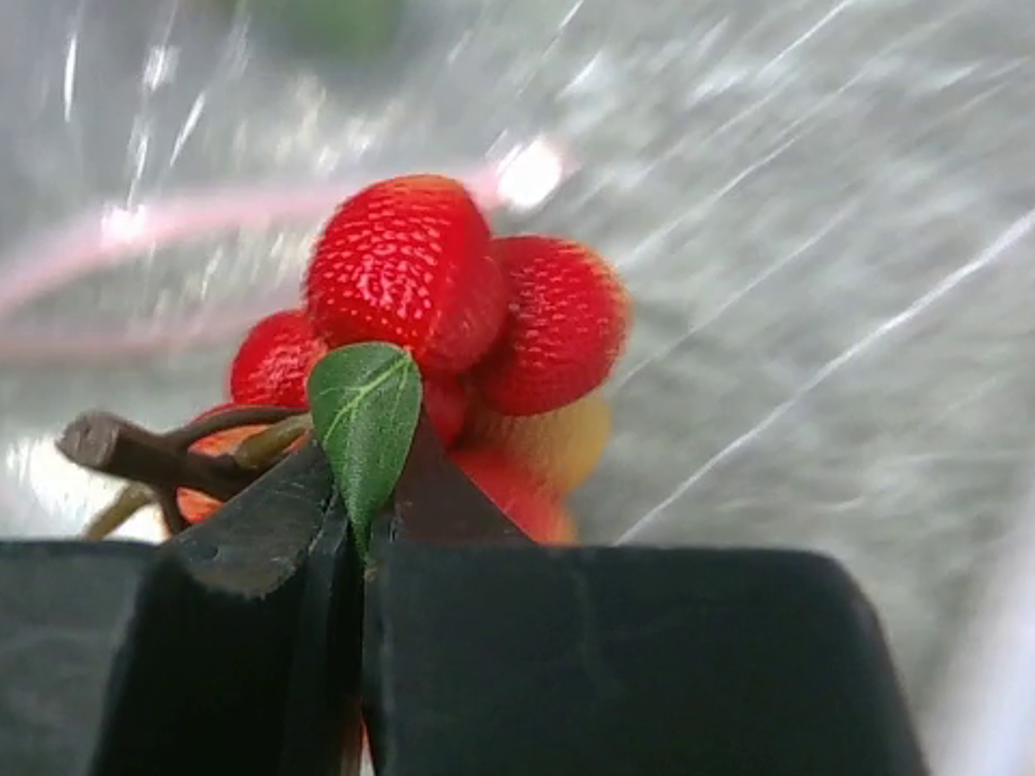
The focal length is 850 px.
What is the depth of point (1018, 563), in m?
0.274
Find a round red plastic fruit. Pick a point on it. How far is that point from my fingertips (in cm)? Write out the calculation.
Where the fingertips would meet: pixel (381, 400), depth ≈ 14.9 cm
Round red plastic fruit: pixel (402, 268), depth ≈ 14.8 cm
Forward = object depth - fingertip depth = 14.8 - 14.9 = -0.1 cm
Right of the fingertips ≈ 0.4 cm
Down from the fingertips ≈ -2.3 cm
Total distance = sqrt(forward^2 + right^2 + down^2) = sqrt((-0.1)^2 + 0.4^2 + (-2.3)^2) = 2.3 cm
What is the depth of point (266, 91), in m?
0.345
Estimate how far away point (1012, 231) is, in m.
0.304
